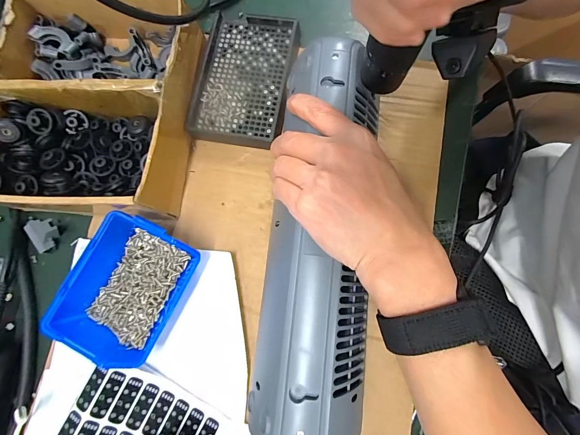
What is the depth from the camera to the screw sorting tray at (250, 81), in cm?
31.7
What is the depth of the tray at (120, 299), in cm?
26.9
